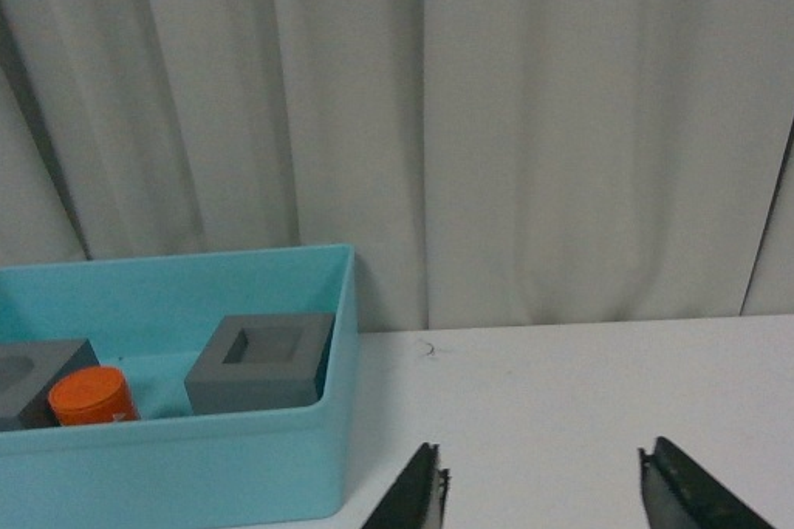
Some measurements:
### Fingertips: closer than 20 inches to the blue box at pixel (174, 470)? Write 1 for yes and 0 for no.
1

